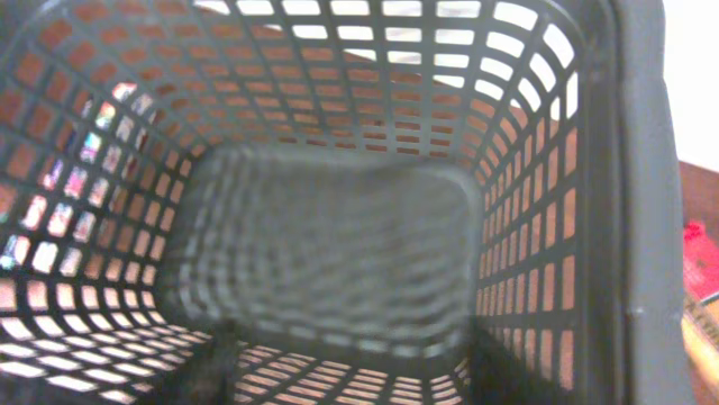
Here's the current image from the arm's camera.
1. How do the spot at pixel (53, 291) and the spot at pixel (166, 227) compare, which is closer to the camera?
The spot at pixel (53, 291).
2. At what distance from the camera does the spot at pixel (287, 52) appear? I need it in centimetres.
About 30.7 centimeters.
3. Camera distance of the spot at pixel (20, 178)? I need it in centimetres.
About 29.0 centimeters.
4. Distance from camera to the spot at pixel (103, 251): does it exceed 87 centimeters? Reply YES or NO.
NO.
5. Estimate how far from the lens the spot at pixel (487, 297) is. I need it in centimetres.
About 33.1 centimeters.
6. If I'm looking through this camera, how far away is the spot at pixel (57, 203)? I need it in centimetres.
About 31.6 centimeters.
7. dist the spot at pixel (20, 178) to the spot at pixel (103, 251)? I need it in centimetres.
About 10.0 centimeters.
